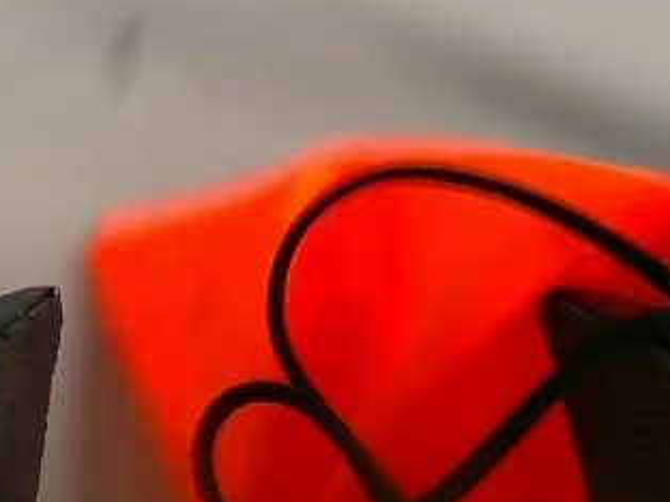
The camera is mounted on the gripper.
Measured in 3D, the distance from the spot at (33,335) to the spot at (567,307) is 5.9 cm.
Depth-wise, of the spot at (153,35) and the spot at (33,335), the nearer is the spot at (33,335).
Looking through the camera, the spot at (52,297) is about 9.4 cm away.
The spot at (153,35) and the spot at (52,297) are 20.5 cm apart.
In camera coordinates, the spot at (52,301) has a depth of 9.3 cm.
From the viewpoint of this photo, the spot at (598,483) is 9.2 cm away.
